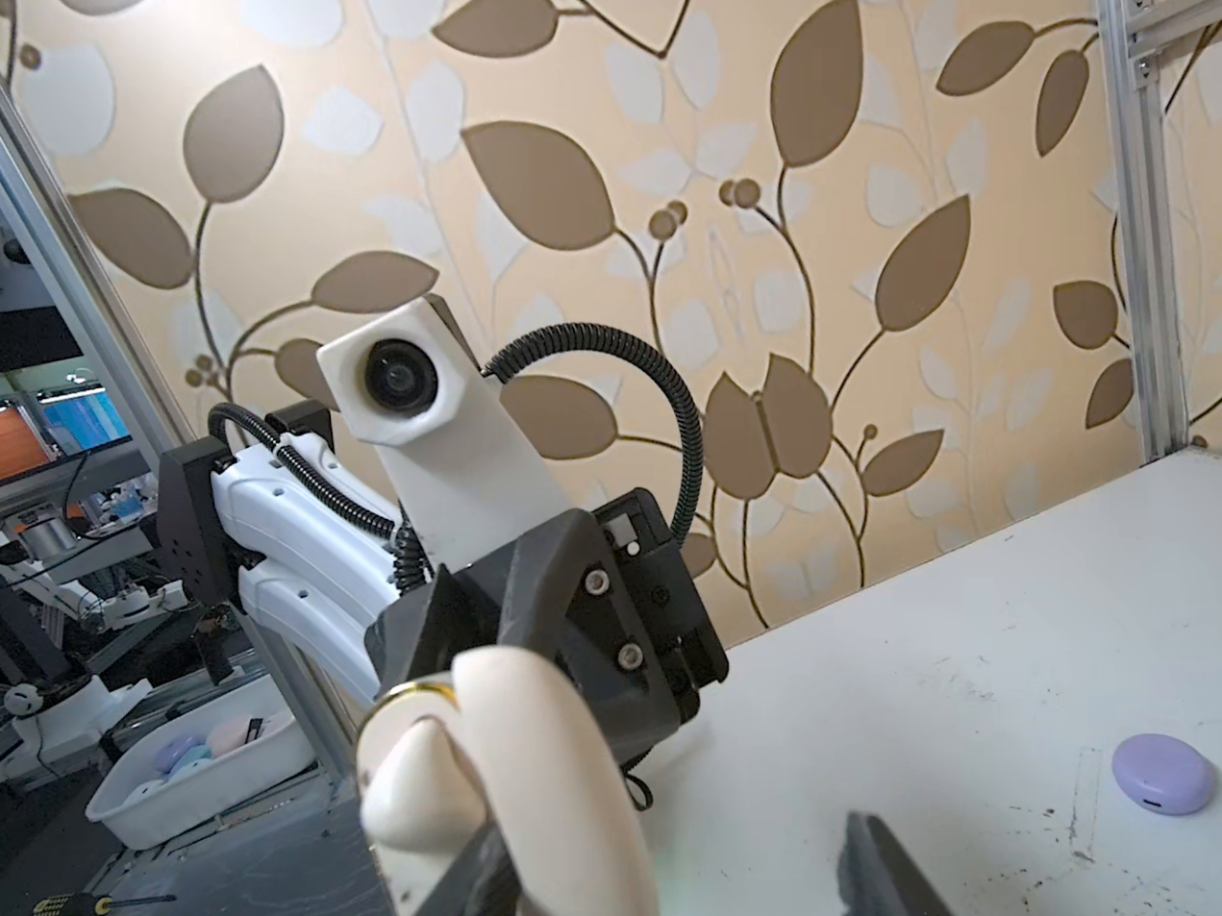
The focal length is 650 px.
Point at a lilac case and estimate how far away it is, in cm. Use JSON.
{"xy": [1165, 773], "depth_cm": 39.0}
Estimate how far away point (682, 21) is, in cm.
60.6
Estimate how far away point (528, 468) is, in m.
0.211
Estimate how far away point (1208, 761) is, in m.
0.389
